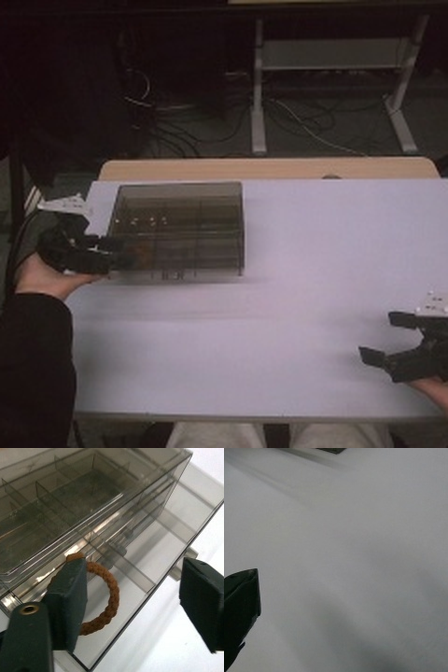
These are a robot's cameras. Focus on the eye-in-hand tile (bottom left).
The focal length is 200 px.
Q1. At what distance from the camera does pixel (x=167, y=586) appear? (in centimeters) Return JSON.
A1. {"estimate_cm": 25.3}

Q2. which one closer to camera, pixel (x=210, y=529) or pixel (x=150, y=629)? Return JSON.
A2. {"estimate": "pixel (x=150, y=629)"}

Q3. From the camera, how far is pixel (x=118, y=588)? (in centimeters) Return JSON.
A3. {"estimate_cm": 15.0}

